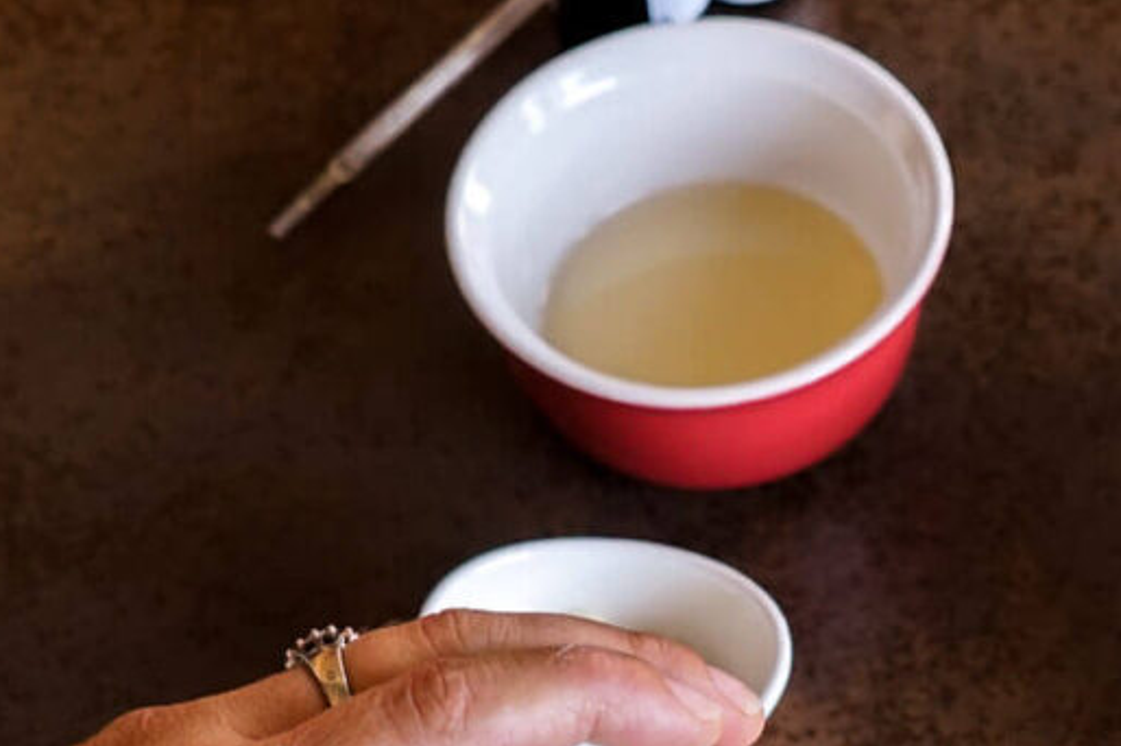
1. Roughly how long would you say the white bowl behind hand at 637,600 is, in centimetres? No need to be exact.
6 cm end to end.
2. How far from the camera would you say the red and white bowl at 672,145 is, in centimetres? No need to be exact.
I'd estimate 78 cm.
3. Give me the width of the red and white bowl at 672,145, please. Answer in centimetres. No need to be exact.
My estimate is 10 cm.
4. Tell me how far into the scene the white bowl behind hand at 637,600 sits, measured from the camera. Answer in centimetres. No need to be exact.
73 cm, roughly.
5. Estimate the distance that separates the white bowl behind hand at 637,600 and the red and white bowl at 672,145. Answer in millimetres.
It's about 104 mm.
